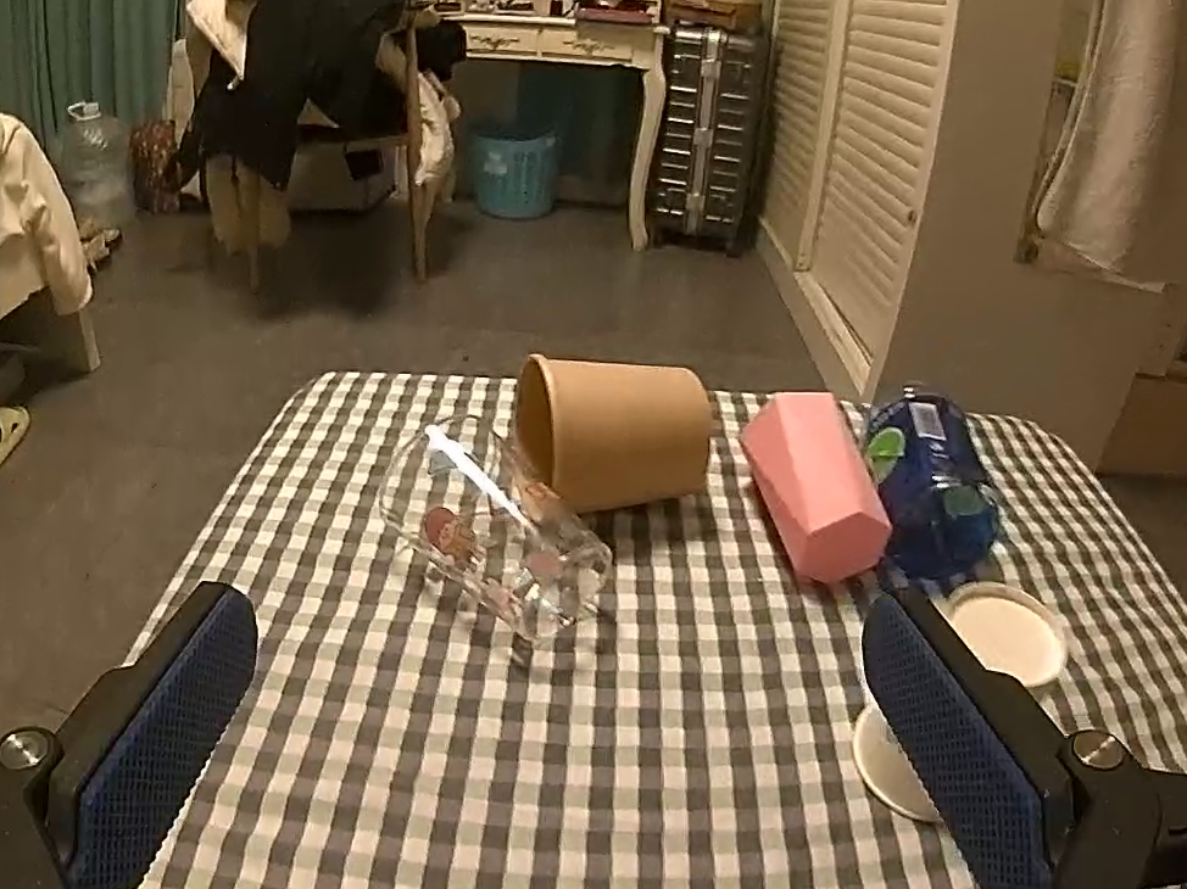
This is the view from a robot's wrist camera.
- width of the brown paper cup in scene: 7.5 cm.
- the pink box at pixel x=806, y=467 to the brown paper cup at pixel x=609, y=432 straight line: 10.5 cm.
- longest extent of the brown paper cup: 10.9 cm.
